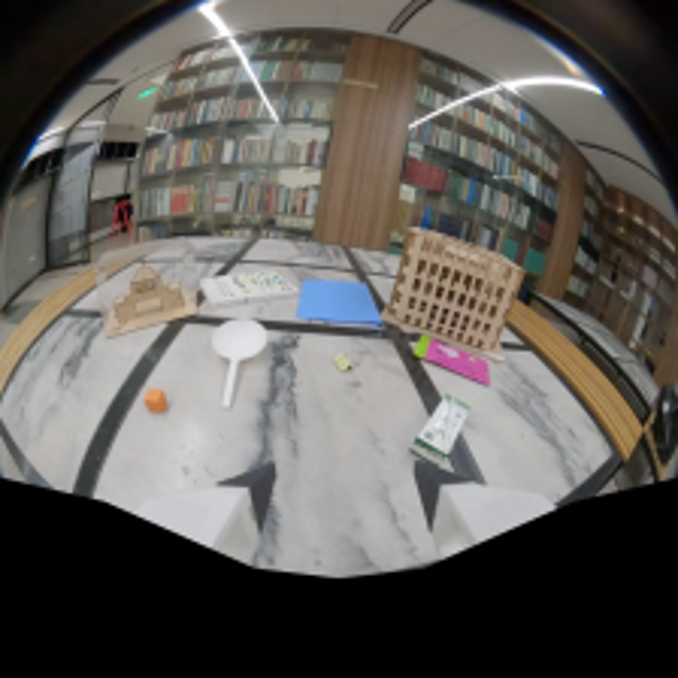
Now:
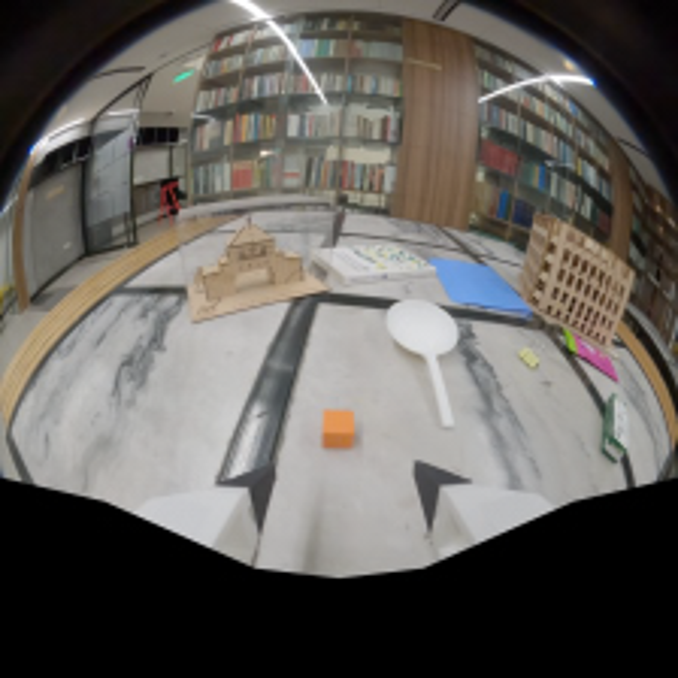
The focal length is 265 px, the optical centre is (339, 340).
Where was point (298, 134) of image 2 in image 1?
[231, 161]
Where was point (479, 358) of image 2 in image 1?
[288, 362]
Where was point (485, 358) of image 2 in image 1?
[294, 363]
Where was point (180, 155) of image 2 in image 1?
[136, 171]
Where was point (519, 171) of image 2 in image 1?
[446, 186]
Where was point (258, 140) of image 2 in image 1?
[196, 166]
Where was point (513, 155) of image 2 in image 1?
[440, 171]
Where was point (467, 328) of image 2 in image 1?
[294, 339]
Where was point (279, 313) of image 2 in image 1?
[157, 332]
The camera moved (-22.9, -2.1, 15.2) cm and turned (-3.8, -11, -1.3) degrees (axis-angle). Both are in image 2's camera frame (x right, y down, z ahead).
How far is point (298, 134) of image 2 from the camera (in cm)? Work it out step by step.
Match in image 1: (231, 161)
Lens distortion: too large to triangulate
Depth by eye ≈ 167.5 cm
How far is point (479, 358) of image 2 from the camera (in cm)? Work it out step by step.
Match in image 1: (288, 362)
Lens distortion: too large to triangulate
Depth by eye ≈ 38.8 cm
